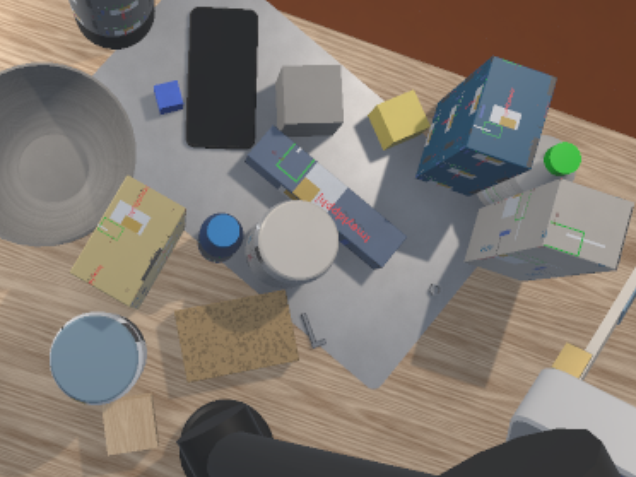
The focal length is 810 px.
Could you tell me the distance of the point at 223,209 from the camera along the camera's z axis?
0.873 meters

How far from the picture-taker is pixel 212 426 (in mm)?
728

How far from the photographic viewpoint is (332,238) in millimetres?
764

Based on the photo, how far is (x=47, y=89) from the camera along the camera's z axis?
2.682ft

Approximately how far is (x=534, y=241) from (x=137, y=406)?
16.03 inches

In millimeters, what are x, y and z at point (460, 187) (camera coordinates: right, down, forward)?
(152, -55, 893)

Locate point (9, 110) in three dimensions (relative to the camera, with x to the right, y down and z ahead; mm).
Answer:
(-319, -133, 817)

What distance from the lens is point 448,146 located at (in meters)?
0.816

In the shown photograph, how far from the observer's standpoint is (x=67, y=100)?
32.65 inches

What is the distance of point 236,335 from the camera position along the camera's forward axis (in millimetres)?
830

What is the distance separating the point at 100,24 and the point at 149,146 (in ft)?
0.452

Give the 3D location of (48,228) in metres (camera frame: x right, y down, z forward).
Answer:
(-0.277, -0.011, 0.817)

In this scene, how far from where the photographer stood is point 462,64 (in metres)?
1.848

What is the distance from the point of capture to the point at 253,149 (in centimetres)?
84.7
